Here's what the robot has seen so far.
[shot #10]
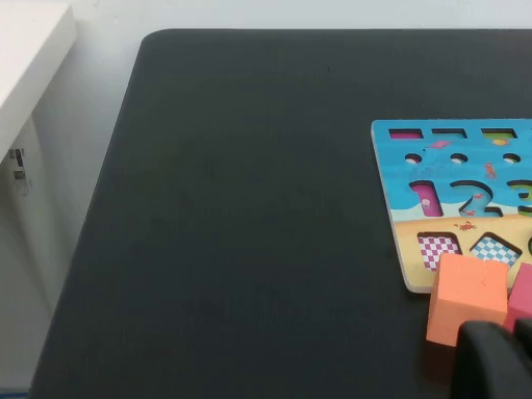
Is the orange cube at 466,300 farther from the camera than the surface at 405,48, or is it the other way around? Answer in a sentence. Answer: Comparing how far the orange cube at 466,300 and the surface at 405,48 are from the camera, the farther is the surface at 405,48.
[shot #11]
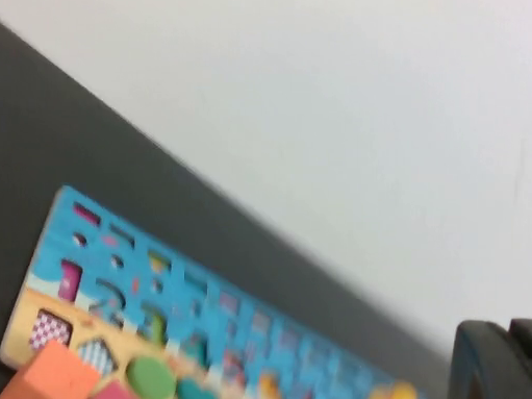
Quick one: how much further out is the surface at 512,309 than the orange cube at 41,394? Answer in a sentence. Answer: The distance from the camera to the surface at 512,309 minus the distance to the orange cube at 41,394 comes out to 52.5 cm.
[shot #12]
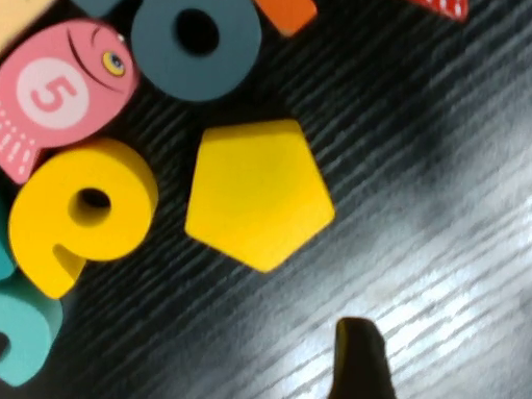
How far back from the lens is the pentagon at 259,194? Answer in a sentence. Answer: The picture puts the pentagon at 259,194 at a depth of 14.9 cm.
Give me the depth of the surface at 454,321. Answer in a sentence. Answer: The camera sees the surface at 454,321 at a depth of 17.3 cm.
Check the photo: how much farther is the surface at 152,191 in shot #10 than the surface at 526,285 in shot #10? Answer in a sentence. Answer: Subtracting the depth of the surface at 526,285 in shot #10 from that of the surface at 152,191 in shot #10 gives 10.2 cm.
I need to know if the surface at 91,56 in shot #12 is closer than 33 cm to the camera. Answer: yep
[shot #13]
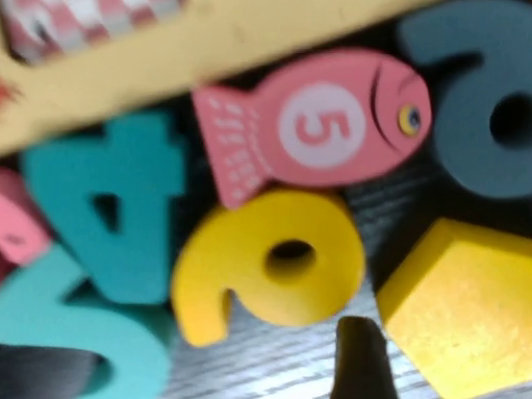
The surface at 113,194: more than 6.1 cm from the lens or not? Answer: yep
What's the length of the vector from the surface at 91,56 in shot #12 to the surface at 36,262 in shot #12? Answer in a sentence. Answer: The direct distance between the surface at 91,56 in shot #12 and the surface at 36,262 in shot #12 works out to 5.2 cm.
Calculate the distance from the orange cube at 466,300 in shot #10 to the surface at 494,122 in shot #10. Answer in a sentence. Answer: The straight-line distance between the orange cube at 466,300 in shot #10 and the surface at 494,122 in shot #10 is 23.1 cm.
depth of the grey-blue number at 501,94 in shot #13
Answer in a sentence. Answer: The grey-blue number at 501,94 in shot #13 has a depth from the camera of 11.0 cm.
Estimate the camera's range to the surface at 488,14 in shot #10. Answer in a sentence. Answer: Looking through the camera, the surface at 488,14 in shot #10 is about 64.7 cm away.
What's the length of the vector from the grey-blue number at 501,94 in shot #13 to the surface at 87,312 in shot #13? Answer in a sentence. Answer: The segment joining the grey-blue number at 501,94 in shot #13 and the surface at 87,312 in shot #13 has a length of 8.7 cm.
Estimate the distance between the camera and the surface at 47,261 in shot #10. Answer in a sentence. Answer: In camera coordinates, the surface at 47,261 in shot #10 has a depth of 74.5 cm.
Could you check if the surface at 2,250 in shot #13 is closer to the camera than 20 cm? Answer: yep
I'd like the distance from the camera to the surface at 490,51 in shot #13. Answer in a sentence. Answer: The surface at 490,51 in shot #13 has a depth from the camera of 10.8 cm.
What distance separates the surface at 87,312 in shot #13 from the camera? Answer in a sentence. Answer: From where the picture was taken, the surface at 87,312 in shot #13 is about 12.4 cm away.
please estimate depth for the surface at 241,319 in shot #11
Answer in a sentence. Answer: Seen from the camera, the surface at 241,319 in shot #11 lies at a depth of 54.6 cm.
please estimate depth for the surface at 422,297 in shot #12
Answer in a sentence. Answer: The picture puts the surface at 422,297 in shot #12 at a depth of 17.0 cm.
